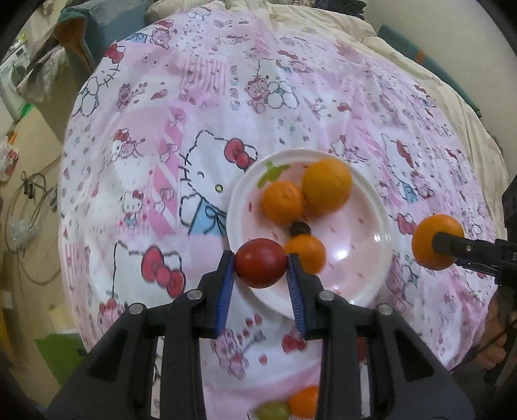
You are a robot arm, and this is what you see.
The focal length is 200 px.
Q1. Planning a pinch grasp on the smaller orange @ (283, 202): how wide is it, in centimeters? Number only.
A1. 4.6

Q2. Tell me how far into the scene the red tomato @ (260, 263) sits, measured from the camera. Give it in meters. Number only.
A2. 0.108

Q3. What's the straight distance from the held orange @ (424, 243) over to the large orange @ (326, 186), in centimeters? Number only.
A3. 11.6

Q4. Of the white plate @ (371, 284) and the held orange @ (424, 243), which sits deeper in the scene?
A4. white plate

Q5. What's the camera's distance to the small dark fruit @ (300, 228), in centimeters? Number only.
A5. 20.1

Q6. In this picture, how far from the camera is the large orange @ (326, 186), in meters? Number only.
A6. 0.192

